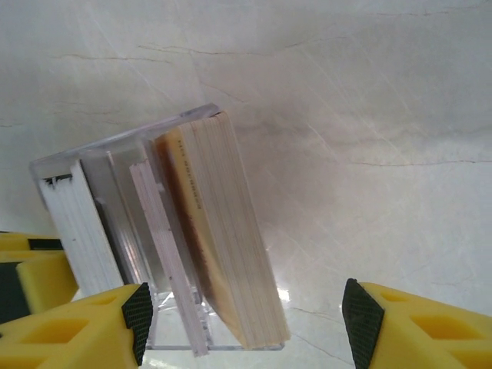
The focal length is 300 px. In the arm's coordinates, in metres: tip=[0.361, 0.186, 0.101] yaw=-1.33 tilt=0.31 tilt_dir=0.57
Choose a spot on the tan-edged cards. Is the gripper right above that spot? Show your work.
Tan-edged cards: at (223, 231)
Spot straight below the gripper: (250, 282)
Gap right in the image ≈ -0.008 m
Gap up in the image ≈ 0.018 m
Image right, in the arm's axes = (cos(yaw), sin(yaw)) = (cos(-1.33), sin(-1.33)) = (0.238, -0.971)
Image up, in the arm's axes = (-sin(yaw), cos(yaw)) = (0.971, 0.238)
Move = gap right × image right + gap up × image up = -0.008 × (0.238, -0.971) + 0.018 × (0.971, 0.238) = (0.016, 0.012) m
Goal = tip + move = (0.361, 0.186) + (0.016, 0.012) = (0.377, 0.198) m
Distance to move = √(0.016² + 0.012²) = 0.02000 m
Lined up (within 0.02 m)? 0.02000 ≥ 0.02, so no
